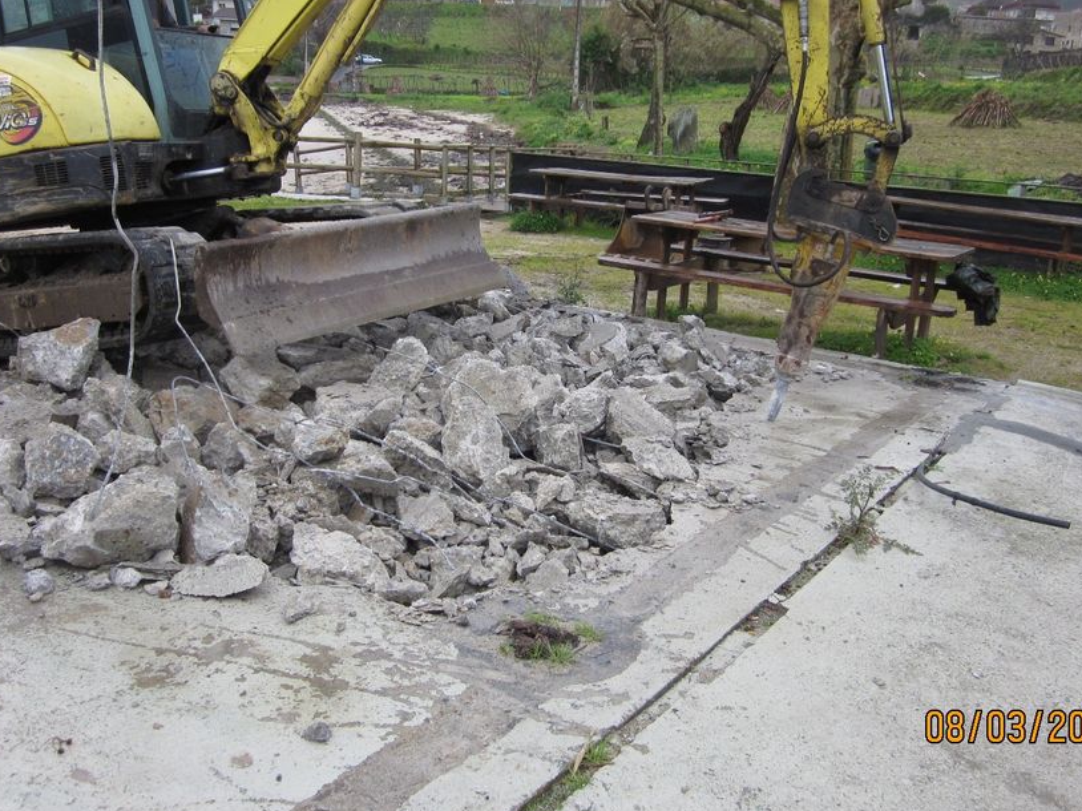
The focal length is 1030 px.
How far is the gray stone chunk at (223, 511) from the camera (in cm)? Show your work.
Endpoints: (206, 470), (206, 563)
Actual size ≈ 37.2 cm
Size in the image = 563 − 470 = 93 px
Distance from the camera = focal length × actual size ÷ size in the image = 1030 × 37.2 ÷ 93 = 412.0 cm
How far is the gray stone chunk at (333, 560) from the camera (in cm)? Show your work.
Endpoints: (289, 556), (386, 567)
Actual size ≈ 38.3 cm
Size in the image = √((386 − 289)² + (567 − 556)²) = 98 px
Distance from the camera = focal length × actual size ÷ size in the image = 1030 × 38.3 ÷ 98 = 402.5 cm
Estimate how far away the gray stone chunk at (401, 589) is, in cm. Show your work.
Endpoints: (377, 584), (426, 596)
Actual size ≈ 19.3 cm
Size in the image = √((426 − 377)² + (596 − 584)²) = 50 px
Distance from the camera = focal length × actual size ÷ size in the image = 1030 × 19.3 ÷ 50 = 397.6 cm
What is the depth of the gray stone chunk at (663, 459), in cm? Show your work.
Endpoints: (621, 442), (696, 475)
Actual size ≈ 41.0 cm
Size in the image = √((696 − 621)² + (475 − 442)²) = 82 px
Distance from the camera = focal length × actual size ÷ size in the image = 1030 × 41.0 ÷ 82 = 515.0 cm
